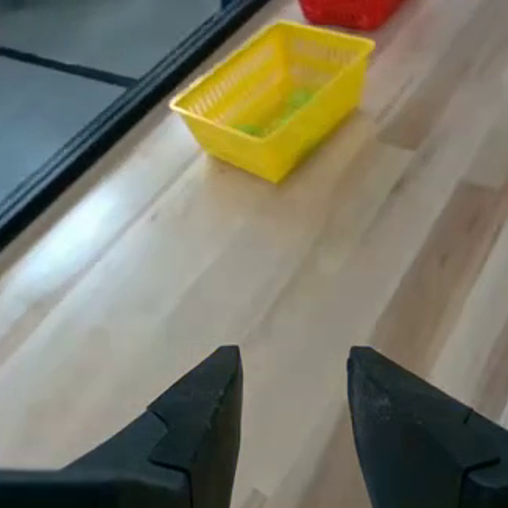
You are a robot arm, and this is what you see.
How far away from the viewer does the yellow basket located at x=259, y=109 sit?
0.491 m.
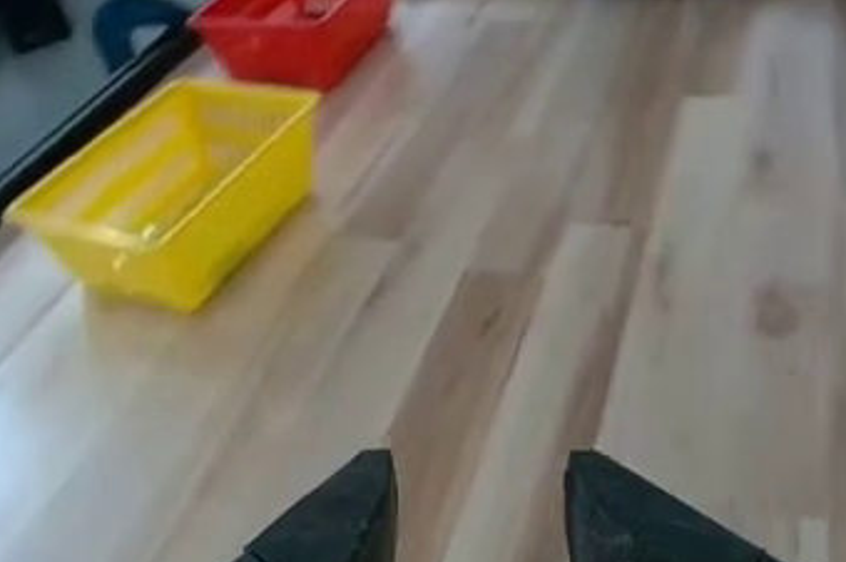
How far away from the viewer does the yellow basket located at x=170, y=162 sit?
0.514 m.
